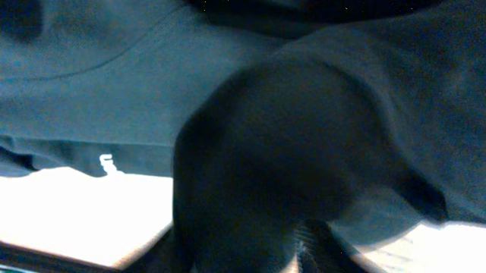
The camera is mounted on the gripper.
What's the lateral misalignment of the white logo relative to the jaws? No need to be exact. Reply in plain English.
Something like 10 centimeters to the left.
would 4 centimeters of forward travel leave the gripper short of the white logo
Yes.
